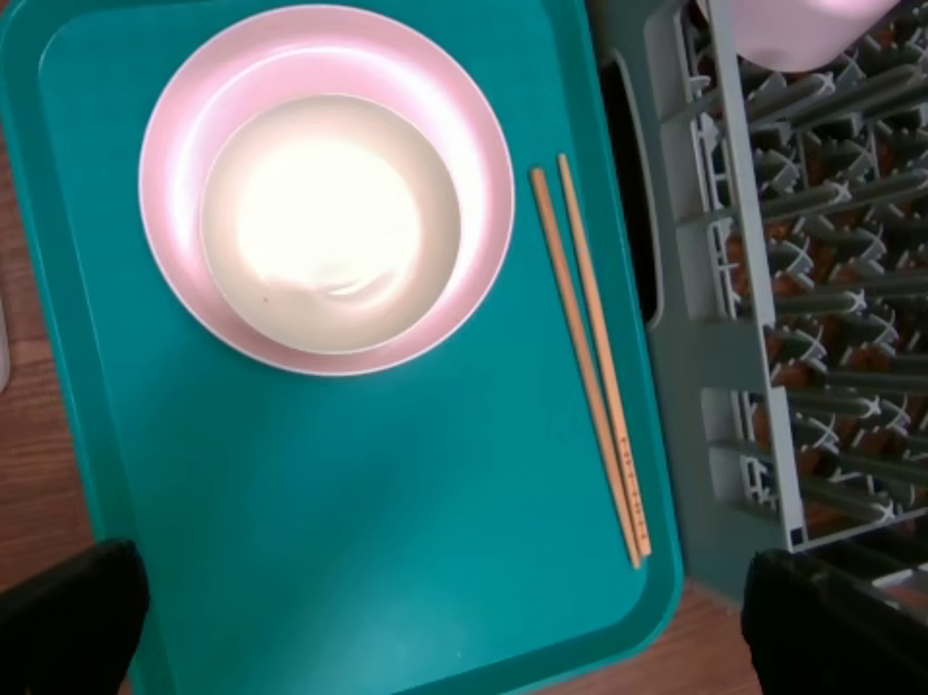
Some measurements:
For a straight-on approach to the bowl @ x=305, y=55, shift the end effector 7.3 centimetres to the left and 6.6 centimetres up.
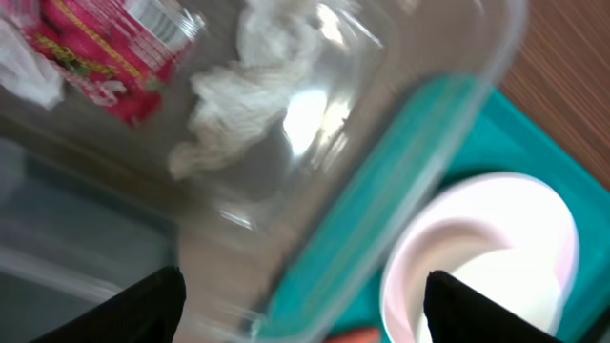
For a straight-on approach to the white tissue @ x=30, y=77, shift the end effector 14.1 centimetres to the left and 4.7 centimetres up.
